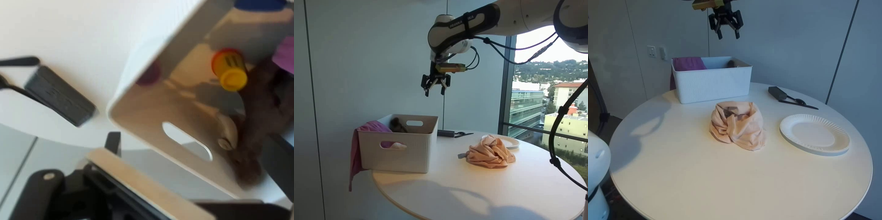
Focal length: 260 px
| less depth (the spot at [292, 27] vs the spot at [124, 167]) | spot at [124, 167] |
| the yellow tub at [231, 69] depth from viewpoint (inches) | 15.0 |
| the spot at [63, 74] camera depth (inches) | 18.9 |
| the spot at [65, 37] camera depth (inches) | 17.3 |
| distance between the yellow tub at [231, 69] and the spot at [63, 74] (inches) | 11.5 |
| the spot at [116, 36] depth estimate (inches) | 16.9 |
